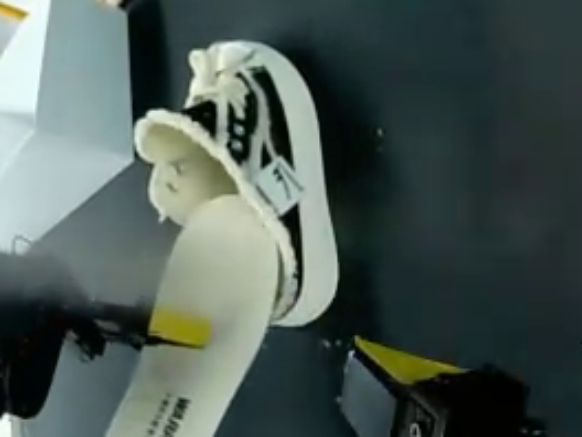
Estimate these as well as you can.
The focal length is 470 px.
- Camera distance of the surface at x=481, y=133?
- The distance between the lens and the surface at x=481, y=133 is 29.7 cm.
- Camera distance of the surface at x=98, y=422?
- The distance between the lens and the surface at x=98, y=422 is 50.7 cm.
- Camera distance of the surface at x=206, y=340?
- The distance between the lens and the surface at x=206, y=340 is 29.3 cm.
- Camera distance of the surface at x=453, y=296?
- The distance between the lens and the surface at x=453, y=296 is 29.1 cm.
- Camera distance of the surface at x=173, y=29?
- The distance between the lens and the surface at x=173, y=29 is 57.1 cm.
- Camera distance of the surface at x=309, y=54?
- The distance between the lens and the surface at x=309, y=54 is 41.0 cm.
